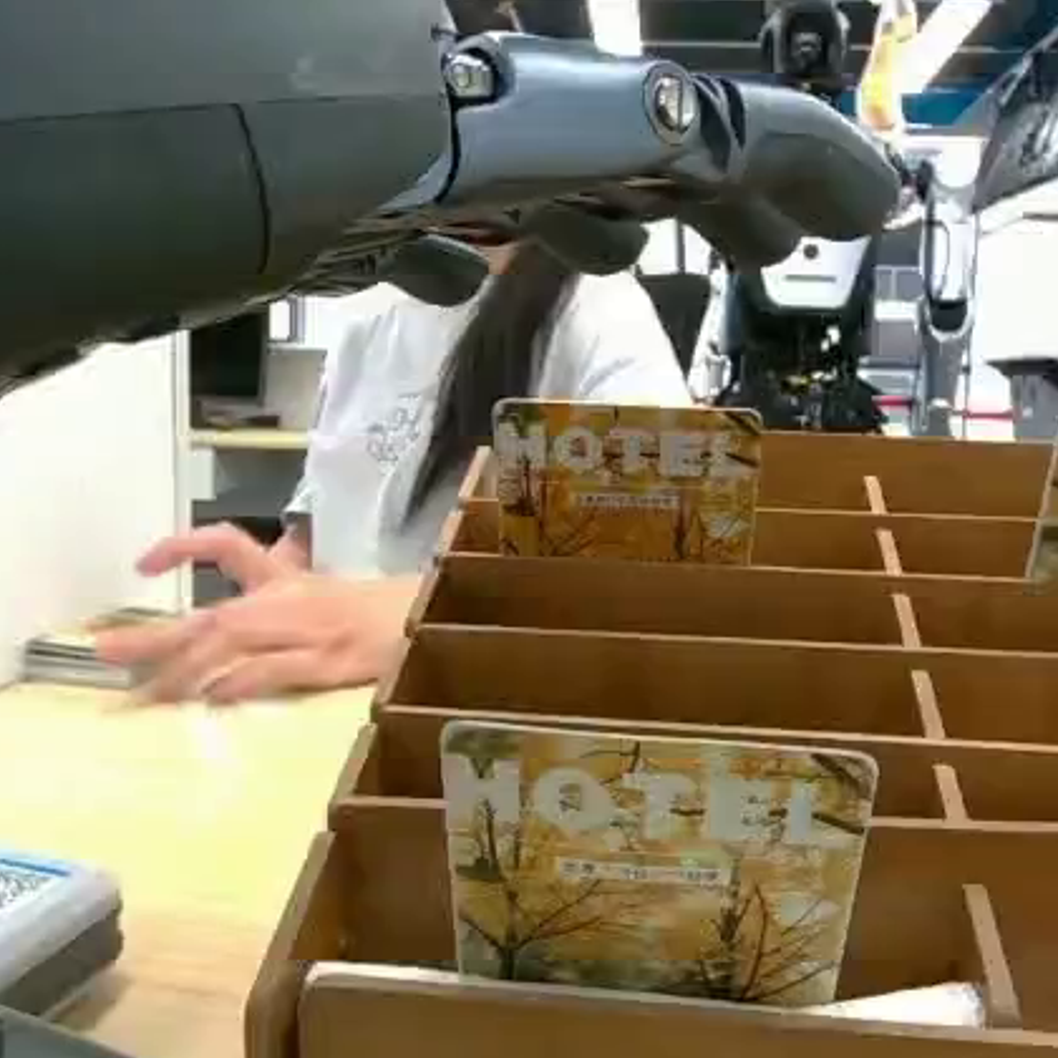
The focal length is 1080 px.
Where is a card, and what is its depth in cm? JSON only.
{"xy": [653, 860], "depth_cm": 14.1}
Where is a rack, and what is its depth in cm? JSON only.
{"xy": [943, 772], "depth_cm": 17.6}
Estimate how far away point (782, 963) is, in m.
0.147
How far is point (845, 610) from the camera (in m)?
0.226
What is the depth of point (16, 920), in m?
0.235
